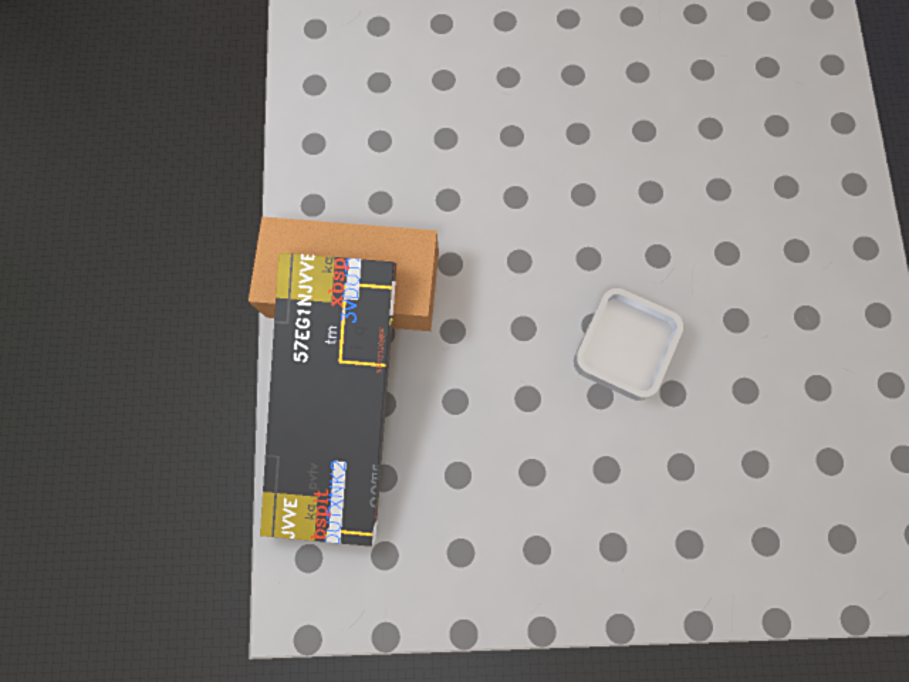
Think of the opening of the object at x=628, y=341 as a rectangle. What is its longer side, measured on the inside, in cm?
6.3 cm.

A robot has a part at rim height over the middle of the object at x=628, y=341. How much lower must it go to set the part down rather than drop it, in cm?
1.3 cm.

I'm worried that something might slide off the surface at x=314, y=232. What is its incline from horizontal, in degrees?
0°.

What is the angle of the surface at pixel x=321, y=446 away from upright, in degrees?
74°.

